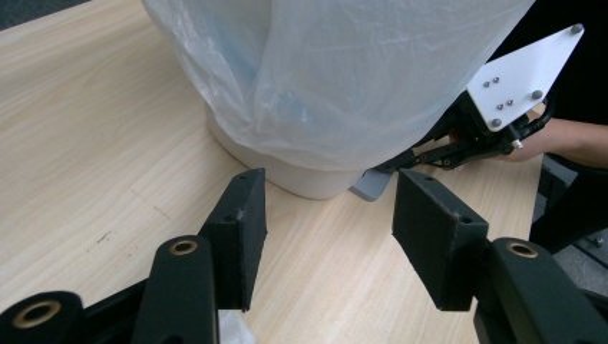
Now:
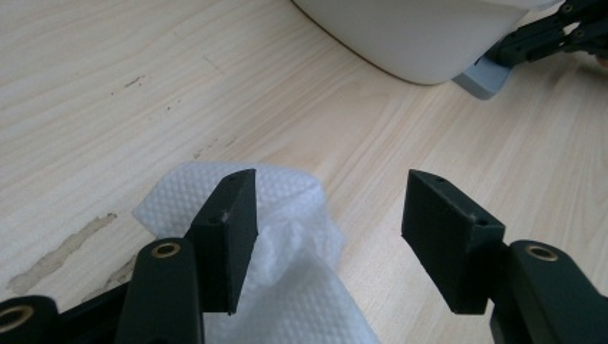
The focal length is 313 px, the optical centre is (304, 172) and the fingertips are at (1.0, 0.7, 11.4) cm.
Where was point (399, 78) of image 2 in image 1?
[303, 197]
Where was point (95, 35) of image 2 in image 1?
[73, 203]
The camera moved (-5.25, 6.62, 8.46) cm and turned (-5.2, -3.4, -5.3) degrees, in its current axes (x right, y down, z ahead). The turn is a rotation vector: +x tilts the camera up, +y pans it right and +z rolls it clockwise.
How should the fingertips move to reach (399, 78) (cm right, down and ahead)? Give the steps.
Same point in image 1: (303, 197)
Lens distortion: small
Corrected for the turn = (303, 197) rotated by (5.2, 3.4, 5.3) degrees = (321, 169)
Shift in y = 169 − 78 = 91 px
Pixels from centre = 169 − 172 = -3 px
Depth = (focal length × move down − pixels from centre × move ahead) ÷ shift = (313 × 6.62 − (-3) × 8.46) ÷ 91 = (2072.06 − (-25.38)) ÷ 91 = 2097.44 ÷ 91 = 23.0 cm
Right of the camera = (x − centre x) × depth ÷ focal length = (399 − 304) × 23.0 ÷ 313 = 7.0 cm
Down from the camera = (y − centre y) × depth ÷ focal length = (78 − 172) × 23.0 ÷ 313 = -6.9 cm
From the fingertips = (right, down, depth) − fingertips = (7.0, -6.9, 23.0) − (1.0, 0.7, 11.4) = (6.0, -7.6, 11.6) cm
Between the fingers? no
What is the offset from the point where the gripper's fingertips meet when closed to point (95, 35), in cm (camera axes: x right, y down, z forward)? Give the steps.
Same point in image 1: (73, 203)
Lens distortion: small
Corrected for the turn = (73, 203) rotated by (5.2, 3.4, 5.3) degrees = (100, 154)
Shift in y = 154 − 35 = 119 px
Pixels from centre = 154 − 172 = -18 px
Depth = (focal length × move down − pixels from centre × move ahead) ÷ shift = (313 × 6.62 − (-18) × 8.46) ÷ 119 = (2072.06 − (-152.28)) ÷ 119 = 2224.34 ÷ 119 = 18.7 cm
Right of the camera ≈ -12.6 cm
Down from the camera ≈ -8.3 cm
From the fingertips = (right, down, depth) − fingertips = (-12.6, -8.3, 18.7) − (1.0, 0.7, 11.4) = (-13.6, -9.0, 7.3) cm
Between the fingers? no
